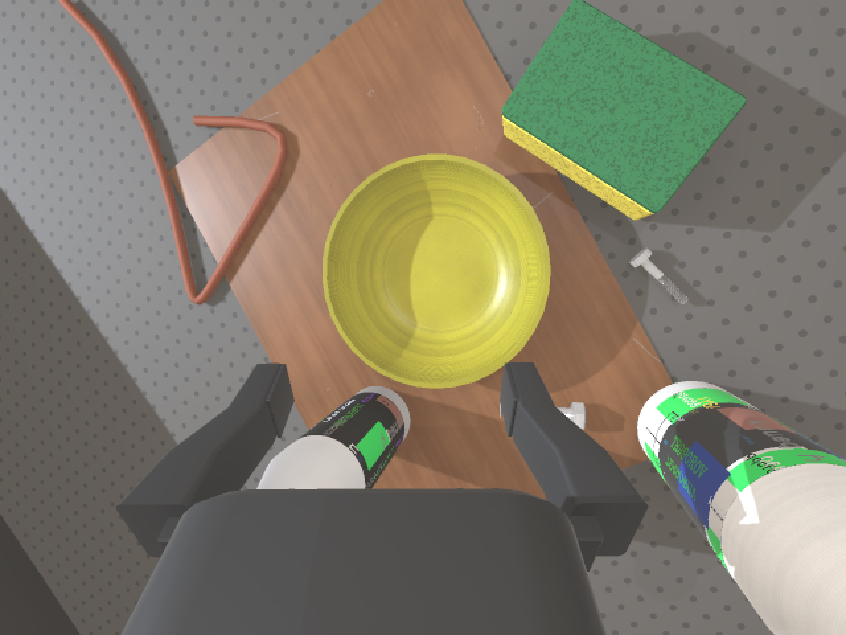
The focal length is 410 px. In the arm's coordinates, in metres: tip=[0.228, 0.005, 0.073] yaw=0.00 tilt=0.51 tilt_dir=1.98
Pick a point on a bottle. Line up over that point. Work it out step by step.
Bottle: pixel (344, 446)
Where the gripper would land: (451, 330)
Gap right in the image ≈ -0.039 m
Gap up in the image ≈ -0.046 m
Image right, in the arm's axes = (cos(yaw), sin(yaw)) = (cos(0.00), sin(0.00)) = (1.000, 0.000)
Image up, in the arm's axes = (-sin(yaw), cos(yaw)) = (0.000, 1.000)
Move = gap right × image right + gap up × image up = -0.039 × (1.000, 0.000) + (-0.046) × (0.000, 1.000) = (-0.039, -0.046) m
Goal = tip + move = (0.228, 0.005) + (-0.039, -0.046) = (0.189, -0.041) m
Length of the move = √((-0.039)² + (-0.046)²) = 0.060 m
Lined up already (within 0.02 m)? 0.060 ≥ 0.02, so no
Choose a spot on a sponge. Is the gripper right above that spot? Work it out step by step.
Sponge: pixel (617, 111)
Where the gripper would land: (451, 330)
Gap right in the image ≈ 0.088 m
Gap up in the image ≈ 0.115 m
Image right, in the arm's axes = (cos(yaw), sin(yaw)) = (cos(0.00), sin(0.00)) = (1.000, 0.000)
Image up, in the arm's axes = (-sin(yaw), cos(yaw)) = (0.000, 1.000)
Move = gap right × image right + gap up × image up = 0.088 × (1.000, 0.000) + 0.115 × (0.000, 1.000) = (0.088, 0.115) m
Goal = tip + move = (0.228, 0.005) + (0.088, 0.115) = (0.316, 0.120) m
Length of the move = √(0.088² + 0.115²) = 0.145 m
Lined up (within 0.02 m)? 0.145 ≥ 0.02, so no
